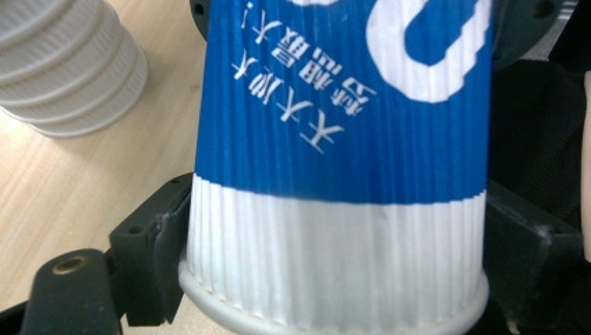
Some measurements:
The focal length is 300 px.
Point to any cup, then give the depth in cm. If something is missing from the image, reply None.
Answer: (335,173), 5.2 cm
